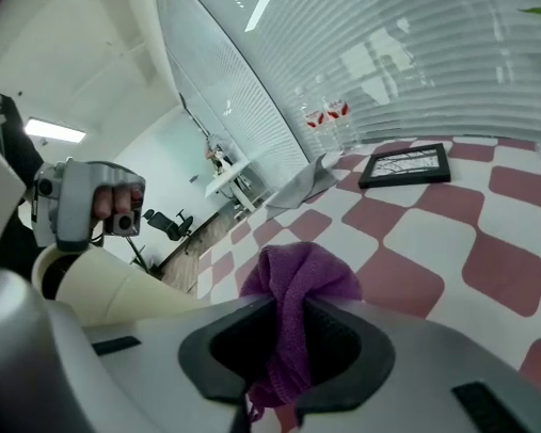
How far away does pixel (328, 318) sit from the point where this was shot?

70 millimeters.

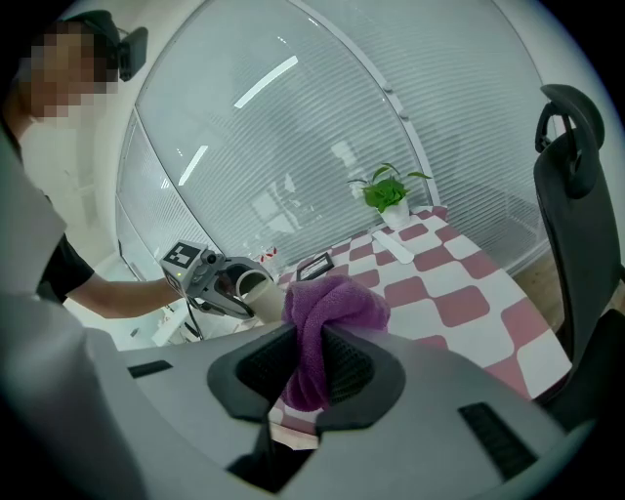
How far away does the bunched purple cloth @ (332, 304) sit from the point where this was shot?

100 millimeters.

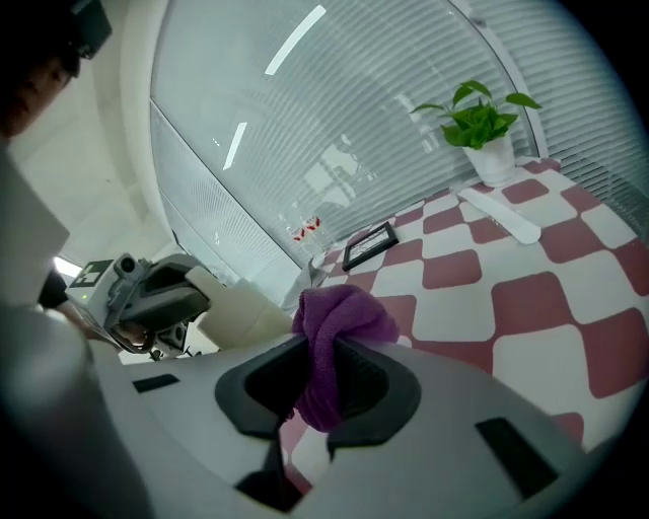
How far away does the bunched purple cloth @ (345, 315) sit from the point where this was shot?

101 millimeters.

